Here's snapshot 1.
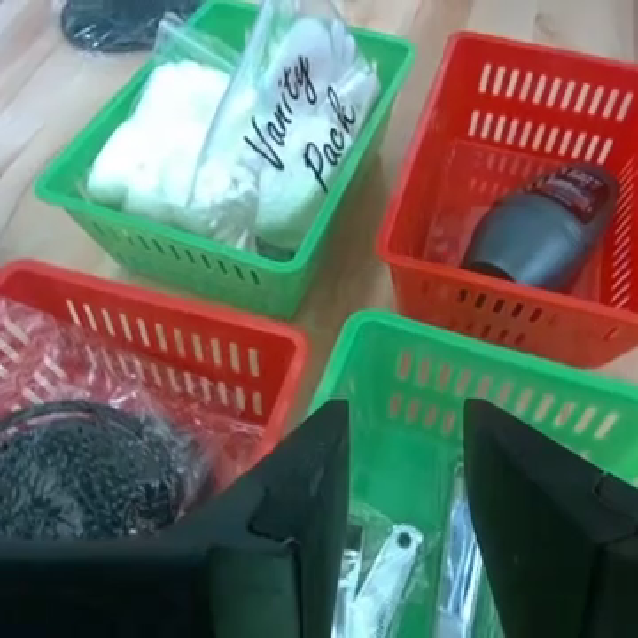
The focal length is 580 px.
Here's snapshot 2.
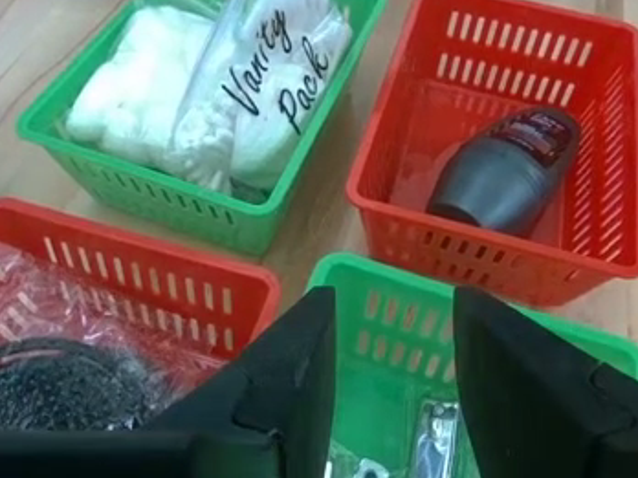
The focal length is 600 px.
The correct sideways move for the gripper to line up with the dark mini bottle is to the right.
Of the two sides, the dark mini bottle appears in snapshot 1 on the right.
